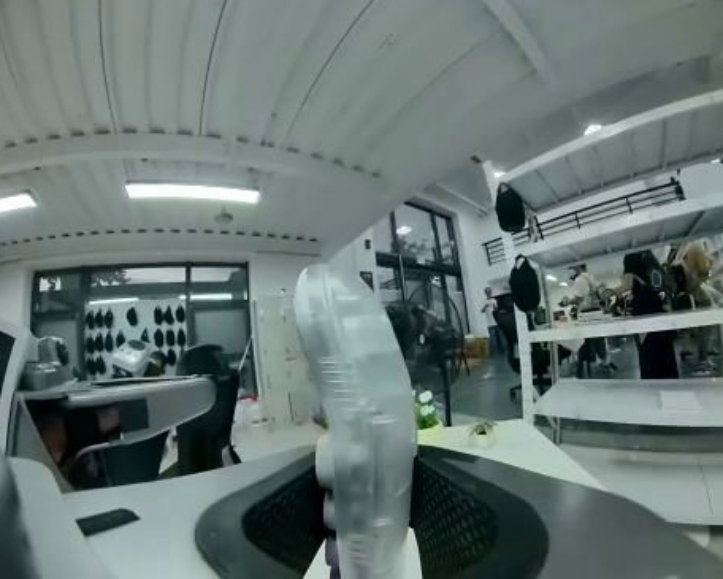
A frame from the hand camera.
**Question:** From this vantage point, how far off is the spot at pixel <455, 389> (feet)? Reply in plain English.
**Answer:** The spot at pixel <455, 389> is at a depth of 9.7 feet.

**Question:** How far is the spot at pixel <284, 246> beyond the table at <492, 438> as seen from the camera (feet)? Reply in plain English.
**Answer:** The spot at pixel <284, 246> is more remote from the camera than the table at <492, 438> by 11.2 feet.

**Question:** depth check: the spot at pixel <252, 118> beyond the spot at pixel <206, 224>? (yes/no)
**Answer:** No

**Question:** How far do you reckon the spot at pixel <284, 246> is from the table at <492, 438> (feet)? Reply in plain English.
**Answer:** Measured point to point, the spot at pixel <284, 246> and the table at <492, 438> are 13.0 feet apart.

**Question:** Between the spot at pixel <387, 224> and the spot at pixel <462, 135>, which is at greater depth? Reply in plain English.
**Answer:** When the spot at pixel <387, 224> and the spot at pixel <462, 135> are compared by camera distance, the farther is the spot at pixel <387, 224>.

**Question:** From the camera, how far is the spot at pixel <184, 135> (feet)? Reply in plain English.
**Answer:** The image puts the spot at pixel <184, 135> at a depth of 5.3 feet.

